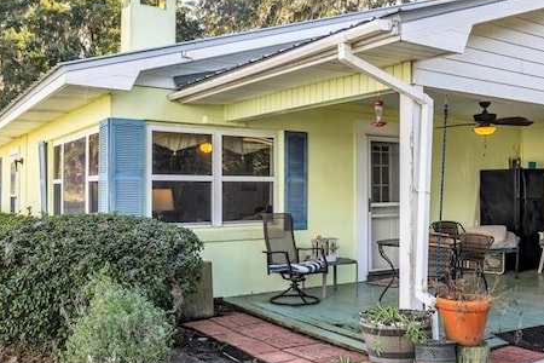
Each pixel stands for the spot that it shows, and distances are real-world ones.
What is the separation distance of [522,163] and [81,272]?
732 cm

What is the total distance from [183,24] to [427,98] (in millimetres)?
15840

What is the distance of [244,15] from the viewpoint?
18.7m

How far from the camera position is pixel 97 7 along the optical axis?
687 inches

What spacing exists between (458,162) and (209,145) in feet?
12.8

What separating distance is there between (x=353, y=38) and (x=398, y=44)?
0.30 metres

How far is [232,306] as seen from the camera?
20.1 feet

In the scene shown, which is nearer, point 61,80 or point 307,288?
point 61,80

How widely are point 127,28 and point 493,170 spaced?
570 cm

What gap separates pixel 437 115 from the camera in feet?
24.9

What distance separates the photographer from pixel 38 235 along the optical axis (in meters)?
4.48

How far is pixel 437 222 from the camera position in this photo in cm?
778

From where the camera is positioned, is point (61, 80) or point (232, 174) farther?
point (232, 174)

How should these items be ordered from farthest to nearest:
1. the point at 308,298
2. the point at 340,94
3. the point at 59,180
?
the point at 59,180, the point at 308,298, the point at 340,94

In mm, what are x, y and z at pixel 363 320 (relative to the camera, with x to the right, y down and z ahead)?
(631, 956, 3891)

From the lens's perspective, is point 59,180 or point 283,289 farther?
point 59,180

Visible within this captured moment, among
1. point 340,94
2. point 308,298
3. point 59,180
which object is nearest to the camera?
point 340,94

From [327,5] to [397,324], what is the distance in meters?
15.7

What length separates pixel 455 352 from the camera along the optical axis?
3.59 meters

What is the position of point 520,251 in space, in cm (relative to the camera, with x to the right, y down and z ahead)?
(369, 103, 833)

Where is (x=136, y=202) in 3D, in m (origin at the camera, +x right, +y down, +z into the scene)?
(-1.45, 0.23, 6.05)

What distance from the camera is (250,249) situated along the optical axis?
666 centimetres

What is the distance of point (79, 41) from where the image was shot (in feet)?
58.9
